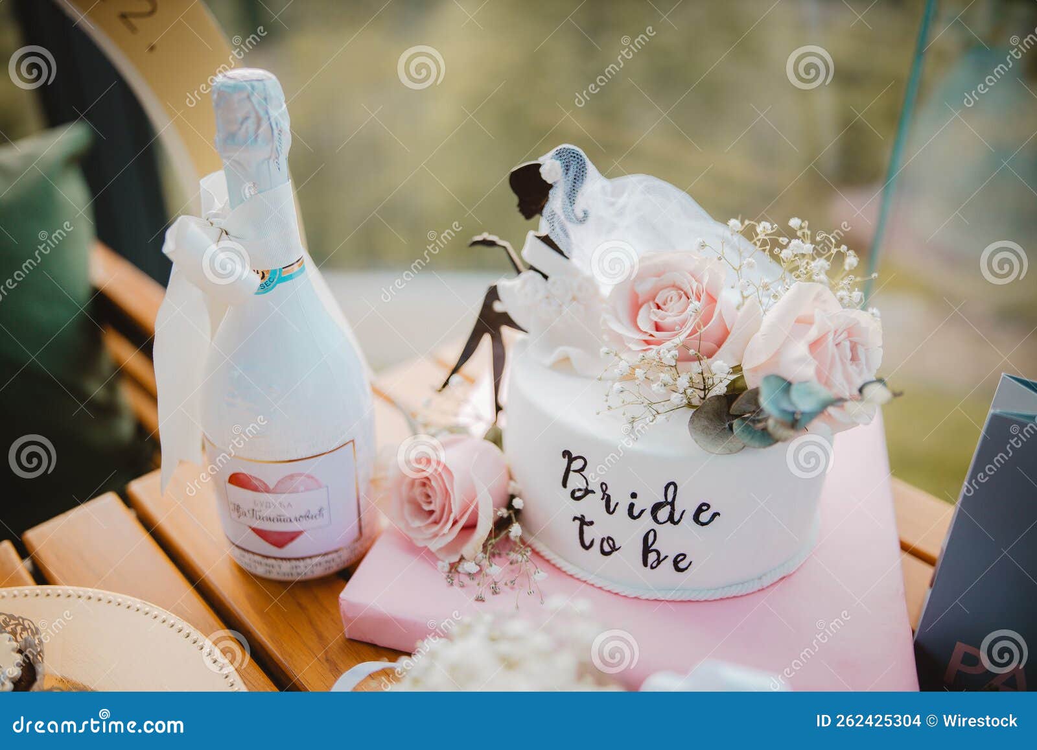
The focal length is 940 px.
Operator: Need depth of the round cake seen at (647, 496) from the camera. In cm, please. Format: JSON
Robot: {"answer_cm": 50.4}
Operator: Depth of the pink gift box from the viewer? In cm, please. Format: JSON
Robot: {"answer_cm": 52.0}
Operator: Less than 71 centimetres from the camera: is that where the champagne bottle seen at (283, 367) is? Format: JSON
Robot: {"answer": true}
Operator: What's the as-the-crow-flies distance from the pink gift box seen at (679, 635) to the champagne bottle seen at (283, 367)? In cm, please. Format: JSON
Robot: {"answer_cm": 26.4}
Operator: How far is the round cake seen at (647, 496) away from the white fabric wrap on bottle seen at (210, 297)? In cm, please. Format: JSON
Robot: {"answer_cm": 26.2}
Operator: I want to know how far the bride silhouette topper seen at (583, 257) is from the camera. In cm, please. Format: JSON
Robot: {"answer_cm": 56.0}
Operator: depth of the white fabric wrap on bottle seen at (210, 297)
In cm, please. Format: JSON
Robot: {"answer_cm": 51.5}
